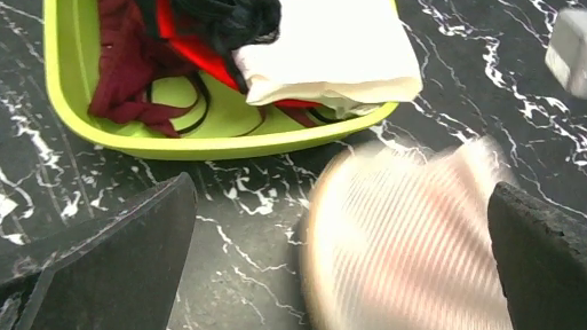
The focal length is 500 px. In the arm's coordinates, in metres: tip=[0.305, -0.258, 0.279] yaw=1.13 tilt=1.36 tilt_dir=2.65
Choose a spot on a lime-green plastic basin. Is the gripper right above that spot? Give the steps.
Lime-green plastic basin: at (214, 143)
Going straight down, the gripper lands at: (261, 312)
Offset right in the picture ~ -0.048 m
Offset up in the picture ~ 0.101 m
Picture right, in the arm's axes = (cos(yaw), sin(yaw)) = (cos(1.13), sin(1.13)) = (0.427, 0.904)
Picture up, in the arm's axes = (-sin(yaw), cos(yaw)) = (-0.904, 0.427)
Move = offset right * picture right + offset up * picture up = -0.048 * (0.427, 0.904) + 0.101 * (-0.904, 0.427) = (-0.112, 0.000) m
Goal = tip + move = (0.305, -0.258) + (-0.112, 0.000) = (0.193, -0.258) m
Length of the move = sqrt((-0.112)**2 + 0.000**2) = 0.112 m
Lined up (within 0.02 m)? 0.112 >= 0.02, so no
